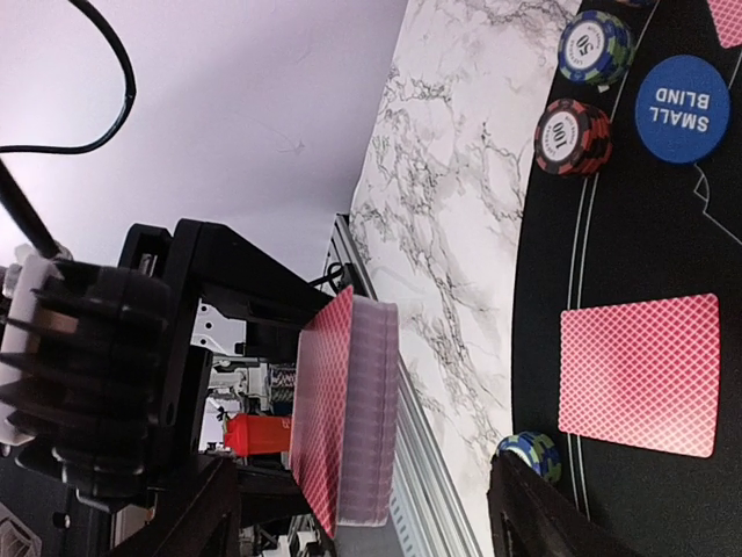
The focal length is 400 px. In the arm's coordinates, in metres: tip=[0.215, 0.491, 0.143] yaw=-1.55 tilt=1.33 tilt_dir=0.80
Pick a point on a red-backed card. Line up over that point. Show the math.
Red-backed card: at (640, 362)
Where the gripper would land: (366, 478)
Error right in the image ≈ 0.001 m
Error up in the image ≈ 0.027 m
Image right, in the arm's axes = (cos(yaw), sin(yaw)) = (cos(-1.55), sin(-1.55)) = (0.021, -1.000)
Image up, in the arm's axes = (-sin(yaw), cos(yaw)) = (1.000, 0.021)
Move = error right × image right + error up × image up = 0.001 × (0.021, -1.000) + 0.027 × (1.000, 0.021) = (0.027, 0.000) m
Target = tip + move = (0.215, 0.491) + (0.027, 0.000) = (0.242, 0.491) m
Length of the move = √(0.027² + 0.000²) = 0.027 m
Lined up already (within 0.02 m)? 0.027 ≥ 0.02, so no
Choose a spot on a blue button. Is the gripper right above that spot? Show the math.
Blue button: at (684, 105)
Where the gripper would land: (366, 478)
Error right in the image ≈ 0.059 m
Error up in the image ≈ 0.122 m
Image right, in the arm's axes = (cos(yaw), sin(yaw)) = (cos(-1.55), sin(-1.55)) = (0.021, -1.000)
Image up, in the arm's axes = (-sin(yaw), cos(yaw)) = (1.000, 0.021)
Move = error right × image right + error up × image up = 0.059 × (0.021, -1.000) + 0.122 × (1.000, 0.021) = (0.123, -0.056) m
Target = tip + move = (0.215, 0.491) + (0.123, -0.056) = (0.338, 0.435) m
Length of the move = √(0.123² + (-0.056)²) = 0.135 m
Lined up (within 0.02 m)? 0.135 ≥ 0.02, so no
